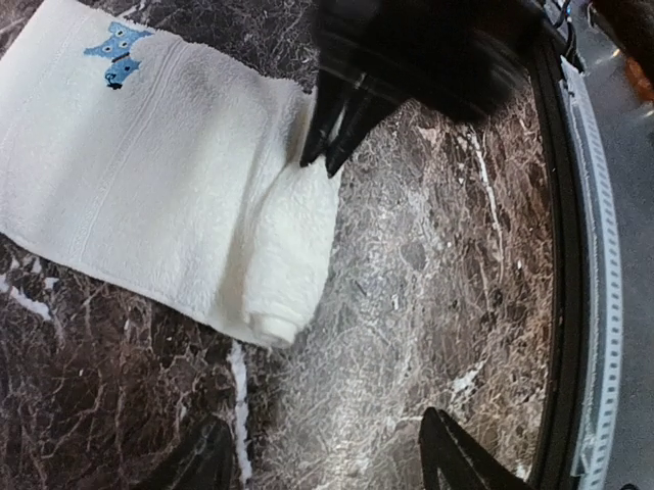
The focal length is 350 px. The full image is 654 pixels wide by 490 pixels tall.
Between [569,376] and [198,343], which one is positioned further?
[569,376]

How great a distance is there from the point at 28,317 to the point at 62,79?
0.126 meters

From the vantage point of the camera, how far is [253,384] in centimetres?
14.6

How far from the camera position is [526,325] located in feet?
0.666

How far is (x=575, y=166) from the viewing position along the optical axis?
0.272m

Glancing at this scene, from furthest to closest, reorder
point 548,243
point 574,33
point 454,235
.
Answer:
1. point 574,33
2. point 548,243
3. point 454,235

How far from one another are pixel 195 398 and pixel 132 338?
38 millimetres

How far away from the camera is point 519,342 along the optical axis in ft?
0.649

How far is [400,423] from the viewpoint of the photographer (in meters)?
0.161

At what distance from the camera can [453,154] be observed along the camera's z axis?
0.712 ft

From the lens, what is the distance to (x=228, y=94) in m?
0.163

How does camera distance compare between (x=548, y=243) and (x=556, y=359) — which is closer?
(x=556, y=359)

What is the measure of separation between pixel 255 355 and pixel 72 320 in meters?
0.086

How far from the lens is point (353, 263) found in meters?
0.175

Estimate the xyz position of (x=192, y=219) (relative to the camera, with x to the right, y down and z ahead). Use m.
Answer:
(-0.055, -0.012, 0.147)

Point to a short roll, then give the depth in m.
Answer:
[294, 240], 0.142 m

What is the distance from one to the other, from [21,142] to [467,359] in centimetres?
27.0

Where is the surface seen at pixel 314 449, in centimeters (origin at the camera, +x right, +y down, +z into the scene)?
(-0.2, 9.5, 14.6)
